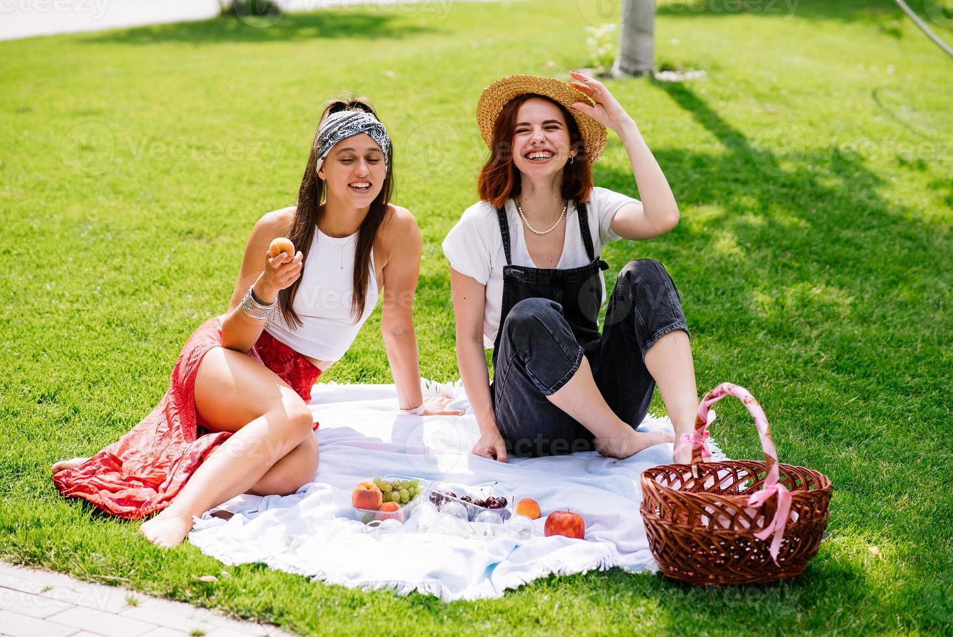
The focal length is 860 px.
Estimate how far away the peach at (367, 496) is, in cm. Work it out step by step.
Edges: (351, 496), (382, 496)
Real span ≈ 12.1 cm
Span in pixels = 382 - 351 = 31 px
Depth = focal length * real span / span in pixels = 860 * 12.1 / 31 = 335.7 cm
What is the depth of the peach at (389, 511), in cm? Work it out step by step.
Edges: (376, 513), (403, 513)
Real span ≈ 10.7 cm
Span in pixels = 403 - 376 = 27 px
Depth = focal length * real span / span in pixels = 860 * 10.7 / 27 = 340.8 cm
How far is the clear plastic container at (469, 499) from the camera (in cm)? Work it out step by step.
Edges: (428, 499), (512, 500)
Real span ≈ 33.9 cm
Span in pixels = sqrt((512 - 428)^2 + (500 - 499)^2) = 84 px
Depth = focal length * real span / span in pixels = 860 * 33.9 / 84 = 347.1 cm
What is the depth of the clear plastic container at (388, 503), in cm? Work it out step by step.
Edges: (351, 495), (425, 490)
Real span ≈ 29.3 cm
Span in pixels = sqrt((425 - 351)^2 + (495 - 490)^2) = 74 px
Depth = focal length * real span / span in pixels = 860 * 29.3 / 74 = 340.5 cm
